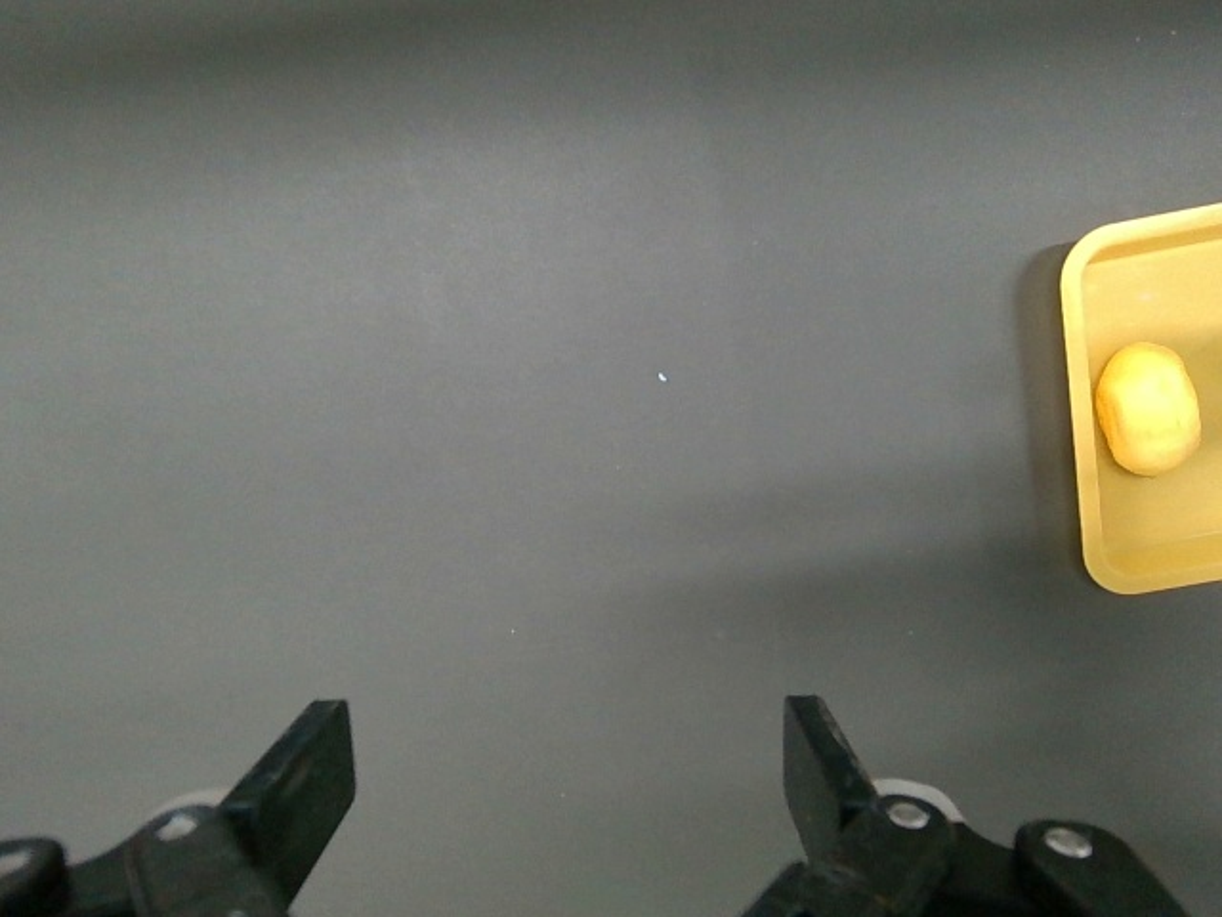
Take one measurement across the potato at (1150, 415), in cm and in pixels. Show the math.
Real size ≈ 8.9 cm
Edge pixels: (1127, 346), (1168, 469)
Size in pixels = sqrt((1168 - 1127)^2 + (469 - 346)^2) = 130 px
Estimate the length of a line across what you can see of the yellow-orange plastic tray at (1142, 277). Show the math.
Real size ≈ 26.4 cm
Edge pixels: (1141, 218), (1141, 591)
Size in pixels = 591 - 218 = 373 px
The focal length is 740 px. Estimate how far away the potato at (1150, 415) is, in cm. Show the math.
Depth = focal length * real size / size in pixels = 740 * 8.9 / 130 = 50.7 cm
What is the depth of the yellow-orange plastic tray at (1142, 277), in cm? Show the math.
Depth = focal length * real size / size in pixels = 740 * 26.4 / 373 = 52.4 cm
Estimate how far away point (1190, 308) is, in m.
0.525
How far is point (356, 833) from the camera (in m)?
0.604
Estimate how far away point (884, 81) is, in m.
0.505
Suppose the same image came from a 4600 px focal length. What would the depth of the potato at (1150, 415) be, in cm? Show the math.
Depth = focal length * real size / size in pixels = 4600 * 8.9 / 130 = 314.9 cm
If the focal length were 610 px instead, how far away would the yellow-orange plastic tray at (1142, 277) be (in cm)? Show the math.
Depth = focal length * real size / size in pixels = 610 * 26.4 / 373 = 43.2 cm
